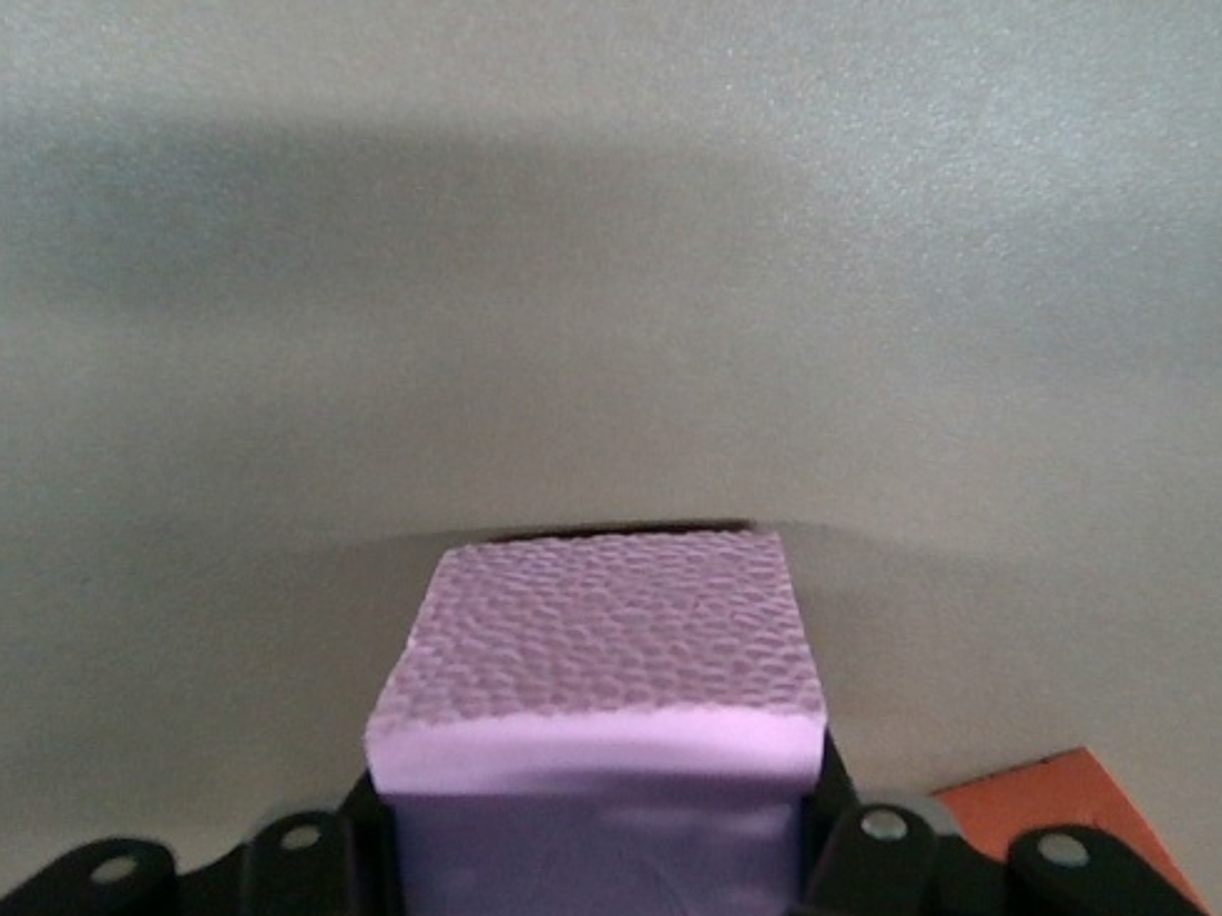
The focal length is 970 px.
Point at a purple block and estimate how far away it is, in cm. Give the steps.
Location: (593, 738)
Edge pixels: (367, 752), (820, 752)
Size in the image = 820 - 367 = 453 px
Actual size ≈ 5.6 cm
Depth = focal length · actual size / size in the image = 970 · 5.6 / 453 = 12.0 cm
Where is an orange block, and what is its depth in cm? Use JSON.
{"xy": [1063, 787], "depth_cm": 18.9}
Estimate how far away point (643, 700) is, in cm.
12.0
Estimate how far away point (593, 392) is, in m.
0.177
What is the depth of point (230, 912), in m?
0.105
